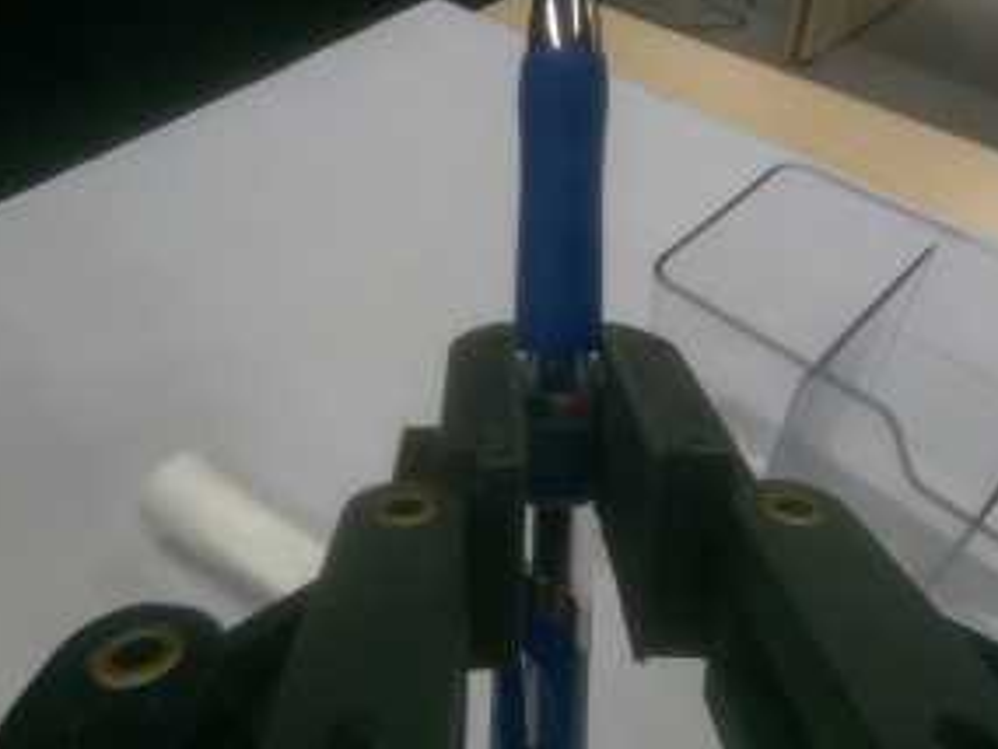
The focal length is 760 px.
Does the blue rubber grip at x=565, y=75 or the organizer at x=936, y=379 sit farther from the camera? the organizer
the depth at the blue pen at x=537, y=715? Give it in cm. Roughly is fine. approx. 9 centimetres
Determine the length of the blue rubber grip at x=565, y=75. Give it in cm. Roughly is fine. approx. 3 centimetres
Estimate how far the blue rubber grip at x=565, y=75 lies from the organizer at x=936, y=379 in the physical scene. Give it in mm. approx. 176 millimetres
